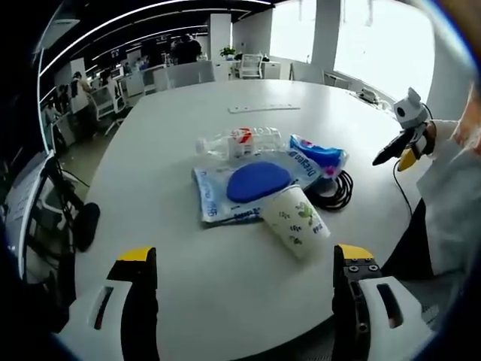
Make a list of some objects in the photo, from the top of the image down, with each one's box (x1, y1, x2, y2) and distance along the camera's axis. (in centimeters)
green potted plant: [220, 47, 236, 60], 274.2 cm
white office chair: [234, 54, 263, 79], 275.3 cm
white office chair: [167, 61, 215, 89], 88.6 cm
white office chair: [289, 62, 324, 84], 125.4 cm
white power strip: [228, 104, 301, 114], 56.5 cm
clear plastic bottle: [196, 127, 284, 159], 29.9 cm
blue plastic packet: [289, 135, 348, 179], 26.8 cm
blue wet wipes pack: [193, 150, 322, 224], 27.3 cm
blue oval object: [226, 162, 292, 203], 26.6 cm
coiled black cable: [305, 171, 353, 211], 25.3 cm
white paper cup: [261, 185, 330, 259], 17.6 cm

